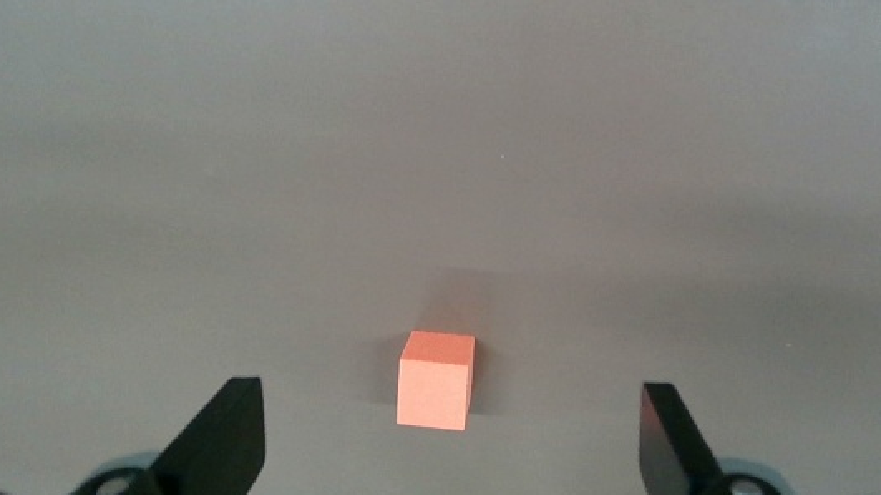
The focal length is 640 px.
A gripper closing on the orange block needs an opening of about 6 centimeters.
In camera coordinates, the orange block has a depth of 56 centimeters.
